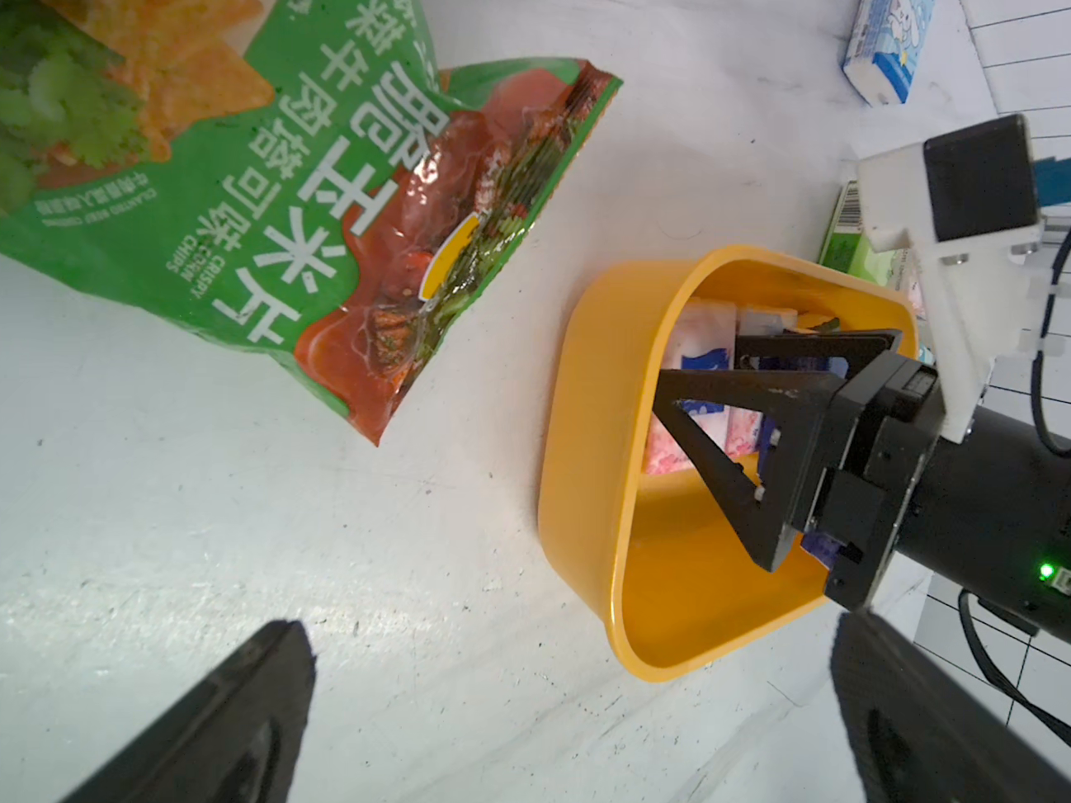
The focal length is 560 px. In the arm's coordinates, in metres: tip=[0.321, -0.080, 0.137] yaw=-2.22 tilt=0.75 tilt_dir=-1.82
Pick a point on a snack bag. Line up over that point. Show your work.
Snack bag: pixel (162, 100)
Going straight down, the gripper lands at: (320, 429)
Error right in the picture ≈ -0.037 m
Error up in the picture ≈ 0.089 m
Picture right, in the arm's axes = (cos(yaw), sin(yaw)) = (cos(-2.22), sin(-2.22)) = (-0.605, -0.797)
Picture up, in the arm's axes = (-sin(yaw), cos(yaw)) = (0.797, -0.605)
Move = error right × picture right + error up × picture up = -0.037 × (-0.605, -0.797) + 0.089 × (0.797, -0.605) = (0.093, -0.024) m
Target = tip + move = (0.321, -0.080) + (0.093, -0.024) = (0.414, -0.104) m
Length of the move = √(0.093² + (-0.024)²) = 0.096 m
Already lined up (within 0.02 m)? 0.096 ≥ 0.02, so no
